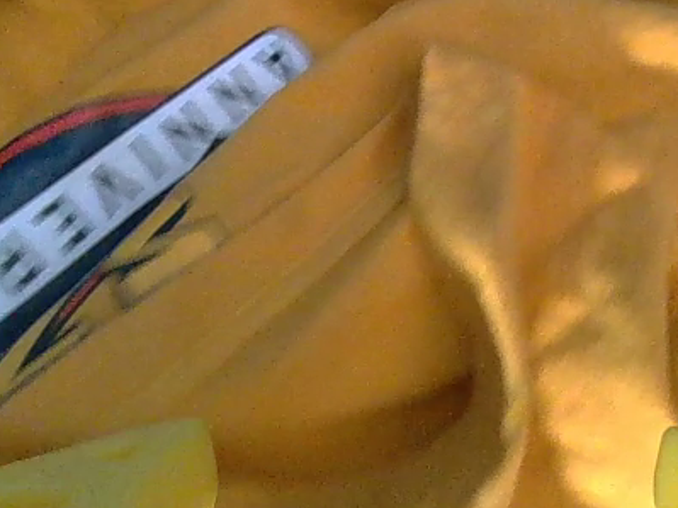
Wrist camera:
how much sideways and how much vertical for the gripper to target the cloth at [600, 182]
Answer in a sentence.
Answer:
The end effector points straight at the cloth at [600, 182] after shifting 1.6 inches right and 0.2 inches up.
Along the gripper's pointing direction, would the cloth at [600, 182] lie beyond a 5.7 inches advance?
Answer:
no
